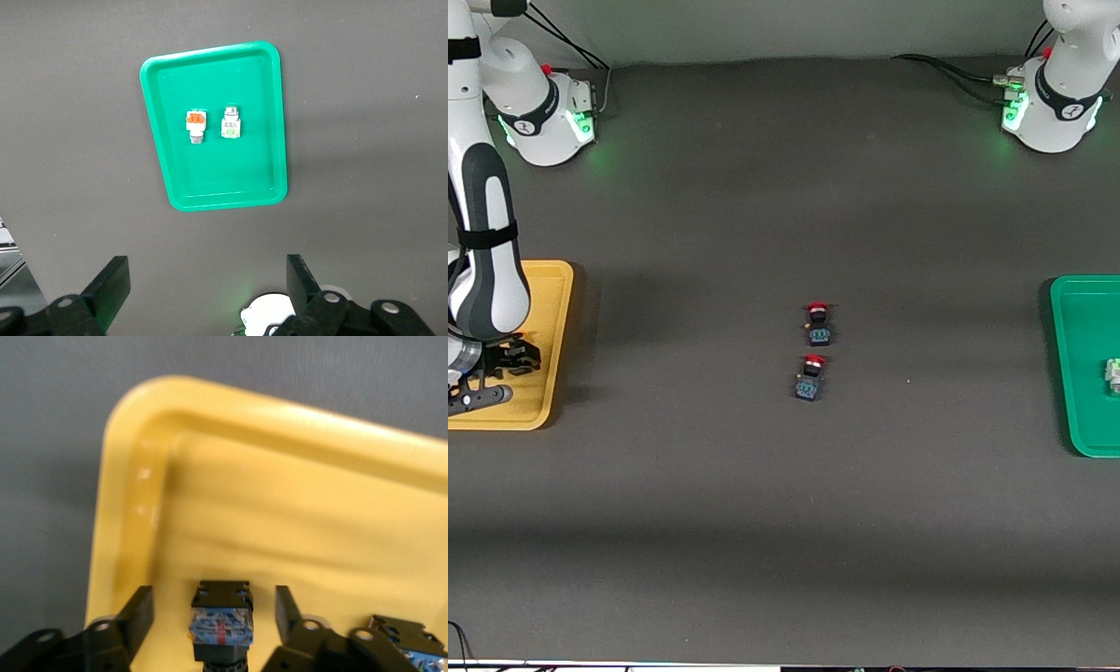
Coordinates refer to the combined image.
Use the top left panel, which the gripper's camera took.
### Depth to the green tray at (211, 175), please. (in cm) Number only.
61.4

### How far off is the spot at pixel (132, 284) from whoever took this picture? (in cm) Number only.
75.5

### Please tell me the depth of the spot at pixel (89, 51) as seen from the camera. (in cm) Number only.
53.0

### the depth at the spot at pixel (366, 129)? (in cm) Number only.
55.0

### the spot at pixel (288, 301) further from lens than the spot at pixel (325, 154)
Answer yes or no.
yes

